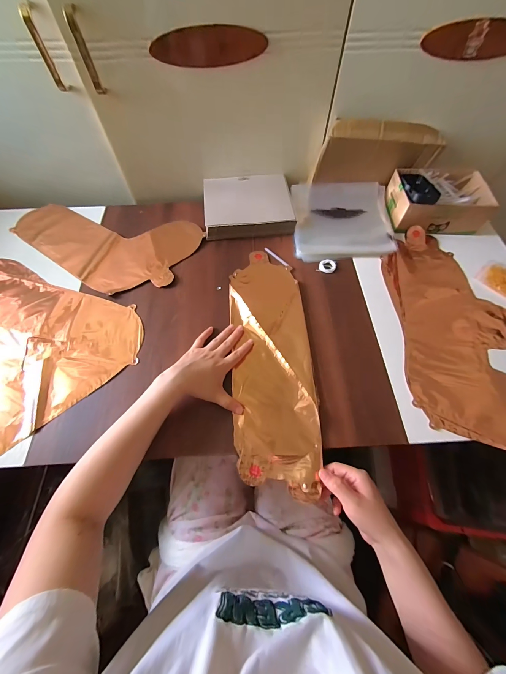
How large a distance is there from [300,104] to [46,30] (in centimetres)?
59.0

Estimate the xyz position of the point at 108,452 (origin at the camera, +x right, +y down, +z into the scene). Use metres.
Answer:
(-0.179, 0.143, 0.329)

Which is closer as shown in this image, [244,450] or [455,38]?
[244,450]

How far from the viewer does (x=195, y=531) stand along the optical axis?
46.3 cm

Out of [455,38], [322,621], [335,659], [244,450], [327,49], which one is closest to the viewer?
[335,659]

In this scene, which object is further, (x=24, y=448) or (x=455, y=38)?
(x=455, y=38)

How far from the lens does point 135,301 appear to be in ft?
1.68

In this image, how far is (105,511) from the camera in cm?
32.1

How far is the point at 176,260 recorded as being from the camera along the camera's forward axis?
555 mm

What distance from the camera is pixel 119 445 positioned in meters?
0.33

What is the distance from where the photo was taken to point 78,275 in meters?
0.54

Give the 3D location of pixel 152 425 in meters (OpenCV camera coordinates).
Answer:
(-0.138, 0.120, 0.362)

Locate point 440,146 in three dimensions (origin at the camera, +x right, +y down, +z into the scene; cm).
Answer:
(38.2, -38.9, 53.8)

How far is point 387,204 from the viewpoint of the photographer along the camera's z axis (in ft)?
2.00

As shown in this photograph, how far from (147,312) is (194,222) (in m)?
0.25

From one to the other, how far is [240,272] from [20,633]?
0.52 m

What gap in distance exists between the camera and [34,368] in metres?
0.44

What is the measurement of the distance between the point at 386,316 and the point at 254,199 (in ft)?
1.25

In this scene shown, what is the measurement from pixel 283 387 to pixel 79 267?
483 millimetres

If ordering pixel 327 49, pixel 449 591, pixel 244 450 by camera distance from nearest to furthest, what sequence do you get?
pixel 244 450
pixel 449 591
pixel 327 49

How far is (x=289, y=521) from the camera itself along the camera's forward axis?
0.47m

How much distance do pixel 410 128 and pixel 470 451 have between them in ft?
2.35

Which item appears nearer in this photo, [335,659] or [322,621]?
[335,659]
